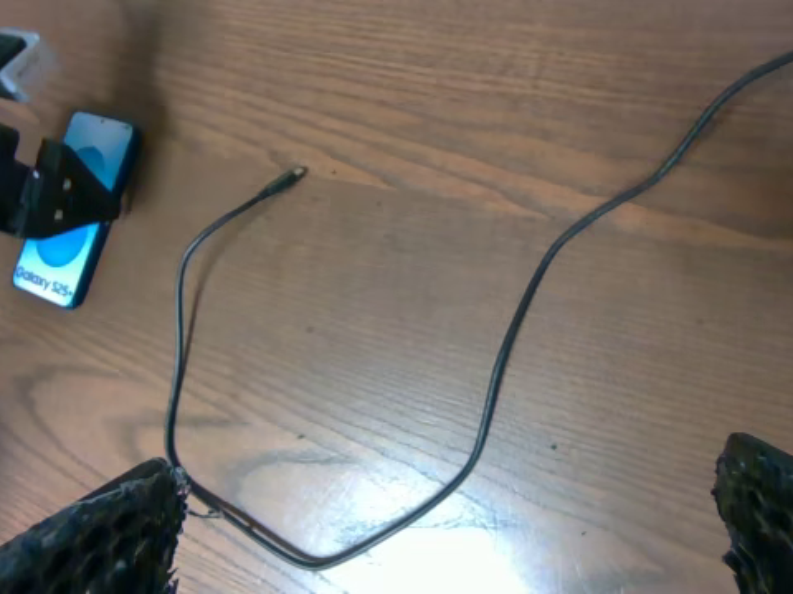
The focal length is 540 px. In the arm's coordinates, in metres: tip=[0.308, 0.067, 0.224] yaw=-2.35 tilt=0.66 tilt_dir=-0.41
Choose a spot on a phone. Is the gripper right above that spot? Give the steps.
Phone: pixel (60, 258)
Going straight down, the gripper lands at: (539, 423)
Offset right in the image ≈ -0.370 m
Offset up in the image ≈ 0.121 m
Image right, in the arm's axes = (cos(yaw), sin(yaw)) = (cos(-2.35), sin(-2.35)) = (-0.703, -0.711)
Image up, in the arm's axes = (-sin(yaw), cos(yaw)) = (0.711, -0.703)
Move = offset right × image right + offset up × image up = -0.370 × (-0.703, -0.711) + 0.121 × (0.711, -0.703) = (0.346, 0.178) m
Goal = tip + move = (0.308, 0.067) + (0.346, 0.178) = (0.654, 0.245) m
Distance to move = √(0.346² + 0.178²) = 0.389 m
Lined up (within 0.02 m)? 0.389 ≥ 0.02, so no
